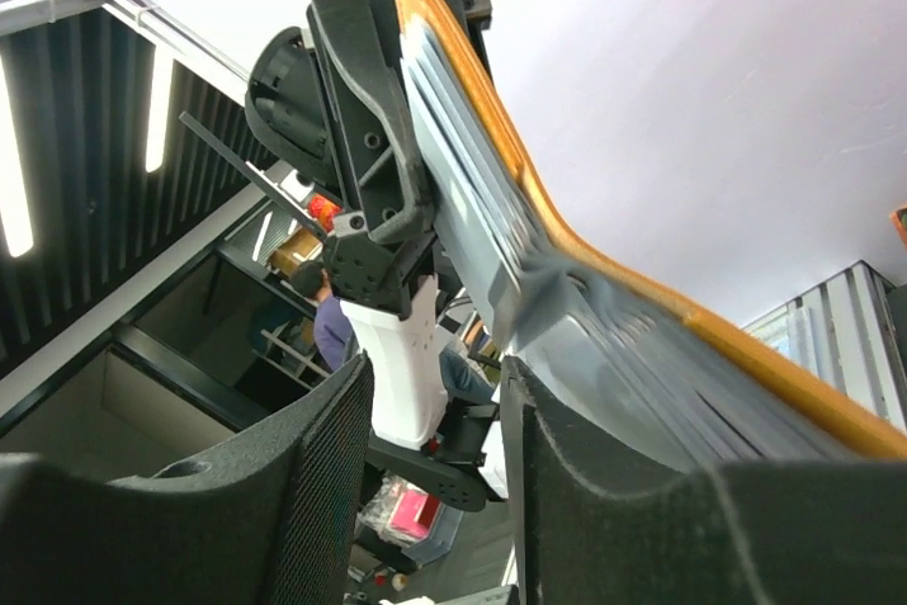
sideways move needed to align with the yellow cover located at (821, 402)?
Right by 6.4 centimeters.

